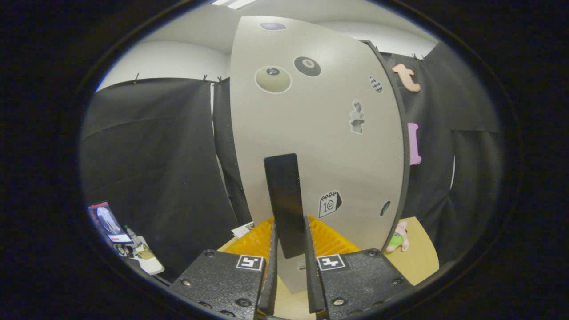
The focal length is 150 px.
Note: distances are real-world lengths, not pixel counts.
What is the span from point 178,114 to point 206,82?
472 millimetres

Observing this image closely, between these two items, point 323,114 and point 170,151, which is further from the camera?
point 170,151

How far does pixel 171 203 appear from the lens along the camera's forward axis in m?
0.742

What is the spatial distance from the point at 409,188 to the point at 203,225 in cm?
161.6

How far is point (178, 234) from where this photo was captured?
2.391 ft

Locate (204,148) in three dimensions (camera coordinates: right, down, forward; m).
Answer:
(-0.663, -0.155, 1.009)

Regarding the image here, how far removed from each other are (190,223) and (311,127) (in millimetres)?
1157

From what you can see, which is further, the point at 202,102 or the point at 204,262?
the point at 202,102

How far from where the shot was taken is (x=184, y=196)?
83.1 centimetres

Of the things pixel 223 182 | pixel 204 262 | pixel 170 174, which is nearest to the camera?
pixel 204 262

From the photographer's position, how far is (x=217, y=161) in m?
1.102

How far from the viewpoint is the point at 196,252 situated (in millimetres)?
783

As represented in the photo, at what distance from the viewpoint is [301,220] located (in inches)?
5.02

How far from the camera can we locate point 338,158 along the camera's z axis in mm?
161

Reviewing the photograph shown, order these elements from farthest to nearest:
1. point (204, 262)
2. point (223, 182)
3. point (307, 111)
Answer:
point (223, 182), point (307, 111), point (204, 262)

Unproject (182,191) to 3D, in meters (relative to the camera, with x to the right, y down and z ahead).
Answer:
(-0.759, 0.212, 0.825)

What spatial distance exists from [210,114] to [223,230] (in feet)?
3.754

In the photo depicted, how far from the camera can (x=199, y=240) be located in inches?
33.28

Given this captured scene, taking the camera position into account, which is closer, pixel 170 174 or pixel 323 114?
pixel 323 114

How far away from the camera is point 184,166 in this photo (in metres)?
0.860

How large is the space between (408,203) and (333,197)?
1.147 meters

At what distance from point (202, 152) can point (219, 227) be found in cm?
71.8

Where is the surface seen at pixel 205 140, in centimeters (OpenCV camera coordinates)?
(-66.8, -23.1, 101.4)
